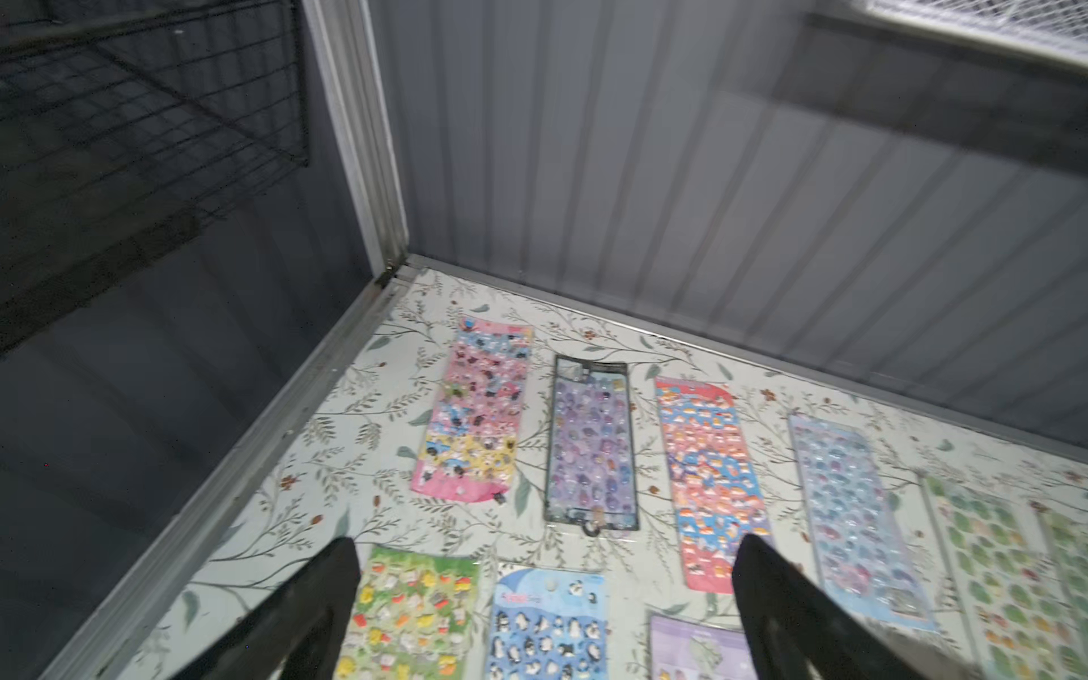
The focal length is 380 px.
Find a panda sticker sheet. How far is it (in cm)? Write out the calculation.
Pixel: (549, 607)
Edge pixels: (491, 622), (606, 622)
Apparent span = 606 - 491 = 115 px
True span ≈ 9.5 cm
Distance from the camera = focal length × true span / apparent span = 380 × 9.5 / 115 = 31.4 cm
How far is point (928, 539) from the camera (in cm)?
39.3
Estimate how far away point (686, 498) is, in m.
0.390
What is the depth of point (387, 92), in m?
0.459
